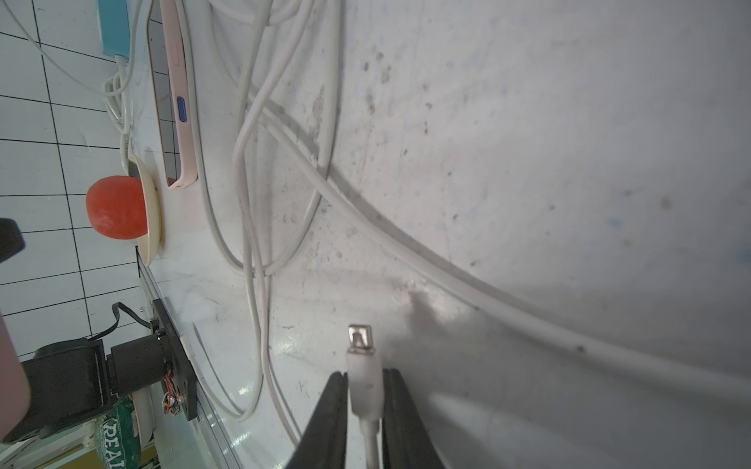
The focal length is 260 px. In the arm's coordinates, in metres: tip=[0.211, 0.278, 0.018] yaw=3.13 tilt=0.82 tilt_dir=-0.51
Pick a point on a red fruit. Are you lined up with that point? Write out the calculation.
Red fruit: pixel (115, 207)
Where the gripper would land if it went straight down: (389, 378)
Error right in the picture ≈ -0.407 m
Error up in the picture ≈ 0.055 m
Picture right, in the arm's axes = (cos(yaw), sin(yaw)) = (cos(3.13), sin(3.13)) = (-1.000, 0.012)
Picture up, in the arm's axes = (-sin(yaw), cos(yaw)) = (-0.012, -1.000)
Move = error right × picture right + error up × picture up = -0.407 × (-1.000, 0.012) + 0.055 × (-0.012, -1.000) = (0.406, -0.060) m
Target = tip + move = (0.211, 0.278) + (0.406, -0.060) = (0.617, 0.218) m
Distance to move = √(0.406² + (-0.060)²) = 0.410 m
Lined up (within 0.02 m)? 0.410 ≥ 0.02, so no
